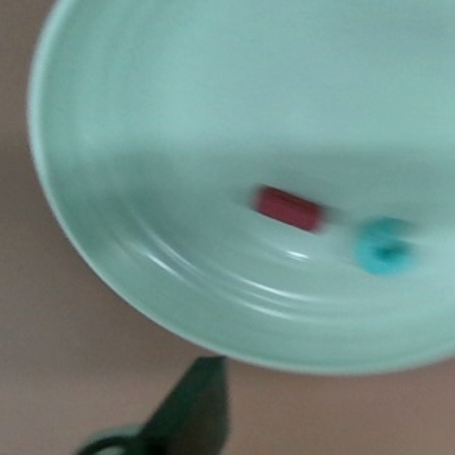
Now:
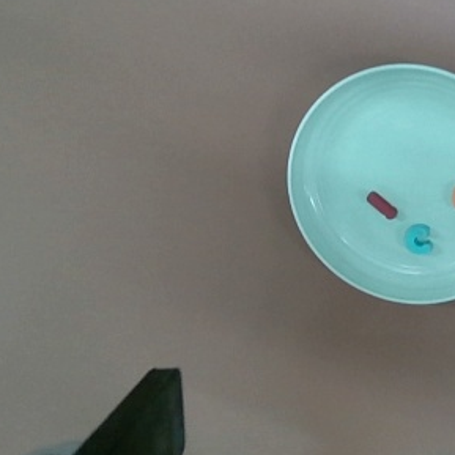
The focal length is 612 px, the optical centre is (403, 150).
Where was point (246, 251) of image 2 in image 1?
[64, 347]
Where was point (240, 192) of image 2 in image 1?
out of view
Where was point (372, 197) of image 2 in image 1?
[264, 199]
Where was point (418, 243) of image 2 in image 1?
[382, 255]
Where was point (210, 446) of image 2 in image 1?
out of view
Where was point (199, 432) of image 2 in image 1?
out of view
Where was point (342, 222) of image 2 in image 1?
[222, 259]
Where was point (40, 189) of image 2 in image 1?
out of view
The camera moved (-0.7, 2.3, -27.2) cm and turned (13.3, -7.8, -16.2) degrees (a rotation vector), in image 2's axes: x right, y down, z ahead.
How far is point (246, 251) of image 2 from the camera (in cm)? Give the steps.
In image 1: (64, 347)
Lens distortion: small
With the camera's turn undone = (64, 347) rotated by (-13.3, 7.8, 16.2) degrees = (81, 399)
Parallax in x = 81 - 246 = -165 px
Pixels from centre = 81 - 403 = -322 px
Depth = (focal length * move right - pixels from centre * move ahead) / parallax = (612 * (-0.7) - (-322) * (-27.2)) / (-165) = (-428.4 - 8758.4) / (-165) = -9186.8 / (-165) = 55.7 cm
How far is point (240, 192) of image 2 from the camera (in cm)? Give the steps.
In image 1: out of view, so can't triangulate
Depth ~ 53.6 cm
